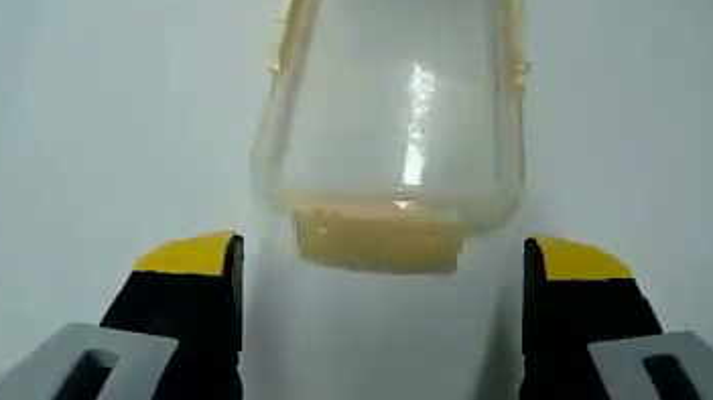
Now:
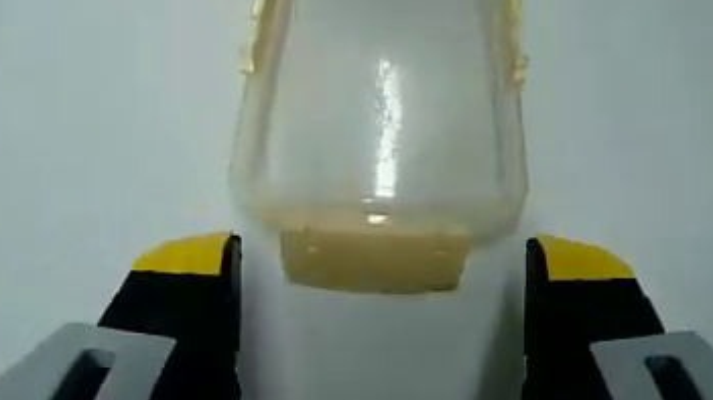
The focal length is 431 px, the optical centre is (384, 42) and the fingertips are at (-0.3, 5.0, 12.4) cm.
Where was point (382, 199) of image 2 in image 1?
[390, 187]
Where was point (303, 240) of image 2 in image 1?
[315, 221]
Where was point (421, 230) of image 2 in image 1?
[422, 216]
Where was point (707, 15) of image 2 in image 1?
out of view
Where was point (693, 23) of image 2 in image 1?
[698, 31]
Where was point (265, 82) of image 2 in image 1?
[290, 78]
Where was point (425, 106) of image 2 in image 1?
[434, 106]
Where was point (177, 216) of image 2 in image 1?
[197, 208]
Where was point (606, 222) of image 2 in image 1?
[608, 224]
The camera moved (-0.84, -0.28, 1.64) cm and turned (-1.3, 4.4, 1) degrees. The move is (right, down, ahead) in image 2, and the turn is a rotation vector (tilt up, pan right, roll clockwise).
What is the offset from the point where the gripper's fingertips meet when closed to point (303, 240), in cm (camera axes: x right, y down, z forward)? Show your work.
Same point in image 1: (315, 221)
Lens distortion: too large to triangulate
Depth by eye ~ 13.0 cm
Right of the camera ~ -2.7 cm
Down from the camera ~ 6.6 cm
Offset = (right, down, depth) - fingertips = (-2.7, 6.6, 13.0) - (-0.3, 5.0, 12.4) = (-2.4, 1.6, 0.6) cm
Between the fingers? maybe
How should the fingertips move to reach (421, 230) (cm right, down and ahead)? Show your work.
Same point in image 1: (422, 216)
Lens distortion: small
Without the rotation = (422, 216) rotated by (1.3, -4.4, -1) degrees = (392, 204)
Disparity in x = 392 - 421 = -29 px
Pixels from centre = 392 - 384 = 8 px
Depth = (focal length * move right - pixels from centre * move ahead) / disparity = (431 * (-0.84) - 8 * 1.64) / (-29) = (-362.04 - 13.12) / (-29) = -375.16 / (-29) = 12.9 cm
Right of the camera ~ 1.2 cm
Down from the camera ~ 6.1 cm
Offset = (right, down, depth) - fingertips = (1.2, 6.1, 12.9) - (-0.3, 5.0, 12.4) = (1.5, 1.1, 0.5) cm
Between the fingers? maybe
